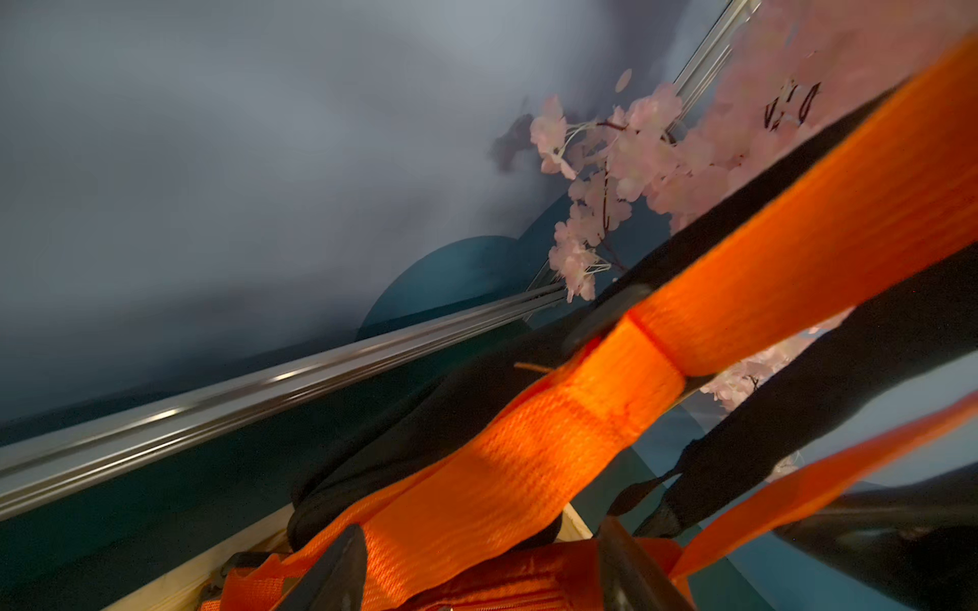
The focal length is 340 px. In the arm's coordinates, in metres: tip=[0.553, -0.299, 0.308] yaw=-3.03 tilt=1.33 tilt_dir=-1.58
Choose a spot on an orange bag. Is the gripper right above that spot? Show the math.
Orange bag: at (582, 416)
Going straight down, the gripper lands at: (407, 582)
Gap right in the image ~ 0.021 m
Gap up in the image ~ 0.023 m
Image right, in the arm's axes = (cos(yaw), sin(yaw)) = (cos(-3.03), sin(-3.03)) = (-0.994, -0.111)
Image up, in the arm's axes = (-sin(yaw), cos(yaw)) = (0.111, -0.994)
Move = gap right * image right + gap up * image up = 0.021 * (-0.994, -0.111) + 0.023 * (0.111, -0.994) = (-0.018, -0.025) m
Target = tip + move = (0.553, -0.299) + (-0.018, -0.025) = (0.535, -0.324) m
Distance to move = sqrt((-0.018)**2 + (-0.025)**2) = 0.031 m
Lined up (within 0.02 m)? 0.031 >= 0.02, so no
